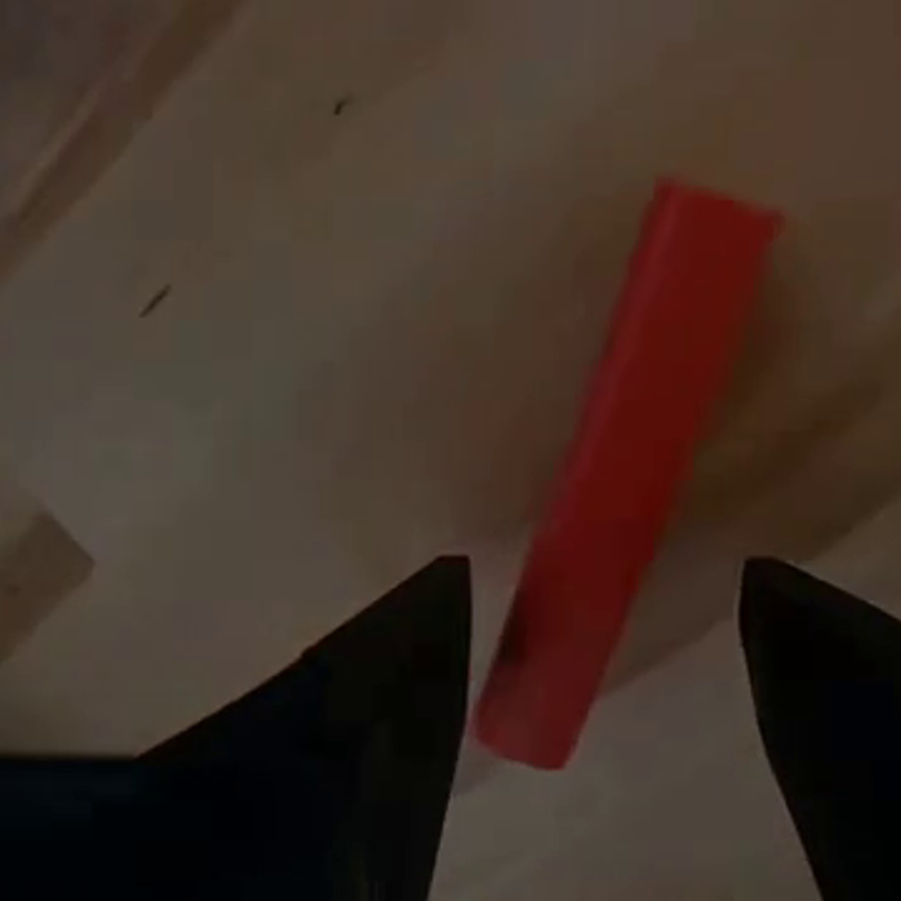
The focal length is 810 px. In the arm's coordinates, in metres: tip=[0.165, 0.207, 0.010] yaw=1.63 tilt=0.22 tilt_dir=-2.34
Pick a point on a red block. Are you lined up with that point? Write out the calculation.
Red block: at (606, 501)
Where the gripper would land: (613, 599)
Gap right in the image ≈ -0.001 m
Gap up in the image ≈ 0.016 m
Image right, in the arm's axes = (cos(yaw), sin(yaw)) = (cos(1.63), sin(1.63)) = (-0.059, 0.998)
Image up, in the arm's axes = (-sin(yaw), cos(yaw)) = (-0.998, -0.059)
Move = gap right * image right + gap up * image up = -0.001 * (-0.059, 0.998) + 0.016 * (-0.998, -0.059) = (-0.016, -0.002) m
Goal = tip + move = (0.165, 0.207) + (-0.016, -0.002) = (0.149, 0.205) m
Distance to move = sqrt((-0.016)^2 + (-0.002)^2) = 0.016 m
Lined up (within 0.02 m)? 0.016 < 0.02, so yes
